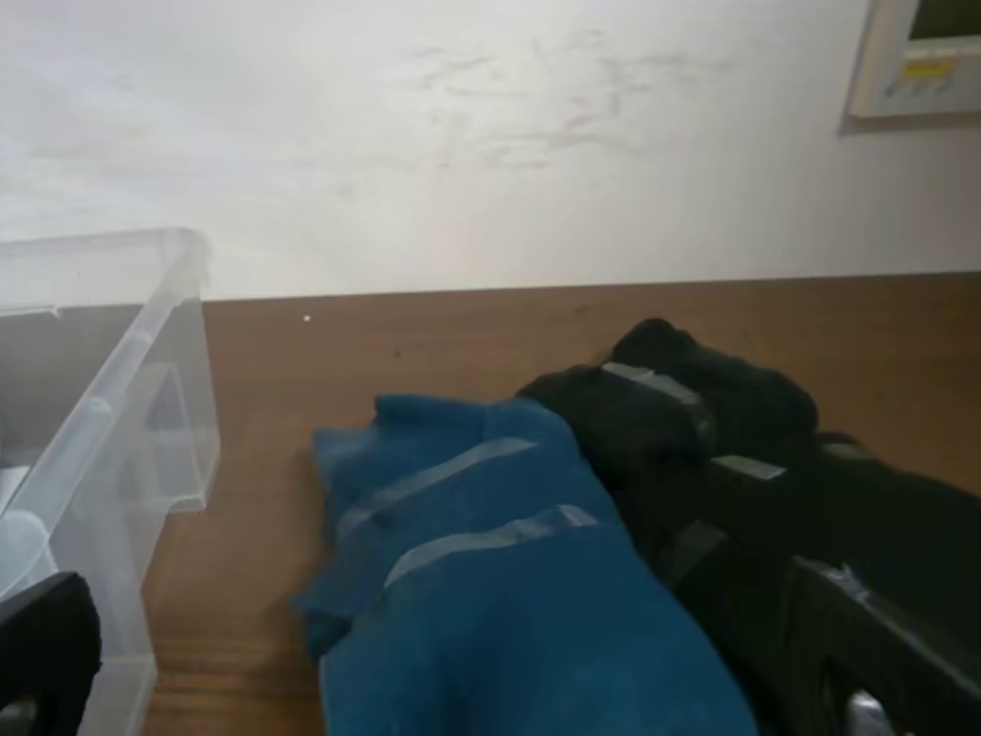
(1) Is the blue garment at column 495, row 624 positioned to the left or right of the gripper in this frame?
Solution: right
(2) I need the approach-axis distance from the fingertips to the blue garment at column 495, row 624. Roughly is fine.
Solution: 8 centimeters
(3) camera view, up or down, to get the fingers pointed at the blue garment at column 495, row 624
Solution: down
